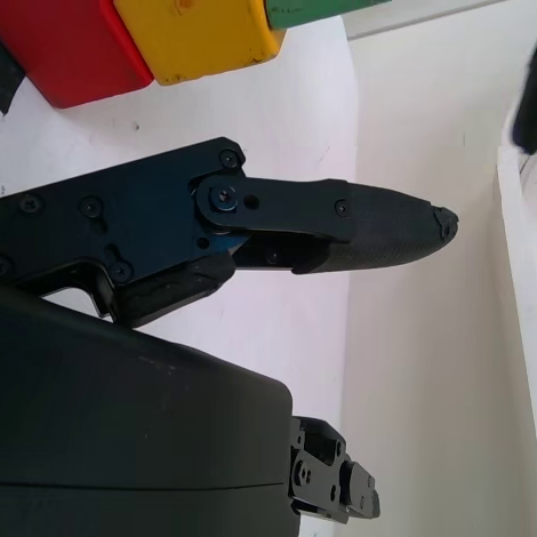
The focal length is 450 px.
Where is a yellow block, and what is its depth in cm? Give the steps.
Pixel: (189, 39)
Edge pixels: (135, 42), (281, 42)
Span in the image = 281 - 135 = 146 px
True span ≈ 4.8 cm
Depth = focal length · true span / span in the image = 450 · 4.8 / 146 = 14.8 cm
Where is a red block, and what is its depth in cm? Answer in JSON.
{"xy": [74, 46], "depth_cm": 15.0}
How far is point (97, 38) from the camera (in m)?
0.146
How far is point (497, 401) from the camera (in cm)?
66.4
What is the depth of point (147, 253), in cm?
8.2
